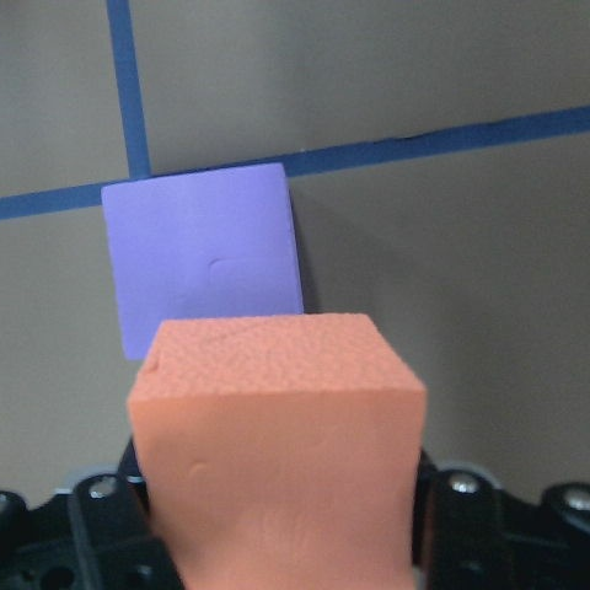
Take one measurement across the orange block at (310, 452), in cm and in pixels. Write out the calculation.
True size ≈ 5.5 cm
Edges: (137, 452), (418, 452)
Size in the image = 418 - 137 = 281 px
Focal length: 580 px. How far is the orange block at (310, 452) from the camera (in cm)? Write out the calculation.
Distance = focal length · true size / size in the image = 580 · 5.5 / 281 = 11.4 cm
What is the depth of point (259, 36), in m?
0.240
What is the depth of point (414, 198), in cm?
23.6
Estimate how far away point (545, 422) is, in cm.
23.5
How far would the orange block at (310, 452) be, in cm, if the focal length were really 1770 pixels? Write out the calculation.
Distance = focal length · true size / size in the image = 1770 · 5.5 / 281 = 34.6 cm
